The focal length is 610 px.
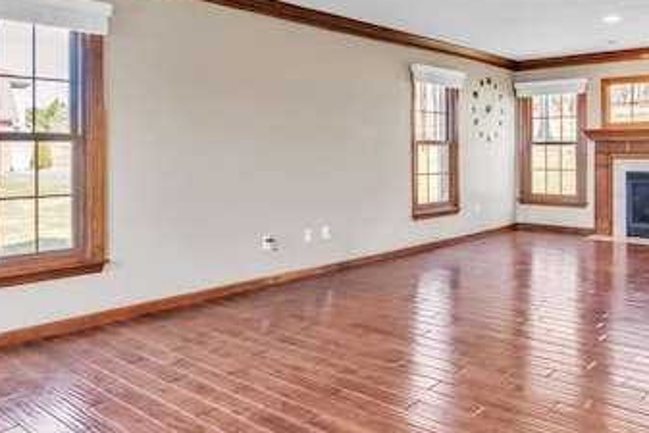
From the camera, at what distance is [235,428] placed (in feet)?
8.98

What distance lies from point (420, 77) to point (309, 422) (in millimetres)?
4692

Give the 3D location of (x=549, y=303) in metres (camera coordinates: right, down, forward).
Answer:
(1.69, 0.64, 4.51)

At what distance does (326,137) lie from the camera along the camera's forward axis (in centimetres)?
572

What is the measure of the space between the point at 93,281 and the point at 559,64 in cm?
635

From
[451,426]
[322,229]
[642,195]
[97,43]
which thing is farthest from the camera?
[642,195]

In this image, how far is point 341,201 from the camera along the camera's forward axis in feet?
19.5

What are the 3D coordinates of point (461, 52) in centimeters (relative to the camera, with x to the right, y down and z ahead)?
(167, -200, 715)

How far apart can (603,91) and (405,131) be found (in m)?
2.94

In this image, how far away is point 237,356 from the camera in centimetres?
360

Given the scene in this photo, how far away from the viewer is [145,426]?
279 cm

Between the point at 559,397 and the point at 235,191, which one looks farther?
the point at 235,191

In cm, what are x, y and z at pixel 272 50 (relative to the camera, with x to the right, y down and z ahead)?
(-44, -143, 516)

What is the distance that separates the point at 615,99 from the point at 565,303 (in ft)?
13.5

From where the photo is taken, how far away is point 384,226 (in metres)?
6.43

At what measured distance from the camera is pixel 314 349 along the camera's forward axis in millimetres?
3696

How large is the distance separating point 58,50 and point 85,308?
1694mm

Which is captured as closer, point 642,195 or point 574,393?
point 574,393

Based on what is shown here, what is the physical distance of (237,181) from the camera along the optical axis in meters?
5.01

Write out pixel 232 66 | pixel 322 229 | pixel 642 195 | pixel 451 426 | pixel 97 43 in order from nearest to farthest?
pixel 451 426 < pixel 97 43 < pixel 232 66 < pixel 322 229 < pixel 642 195

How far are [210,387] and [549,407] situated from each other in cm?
162

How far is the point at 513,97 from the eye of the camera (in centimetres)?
829

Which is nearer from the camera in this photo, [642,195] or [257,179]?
[257,179]
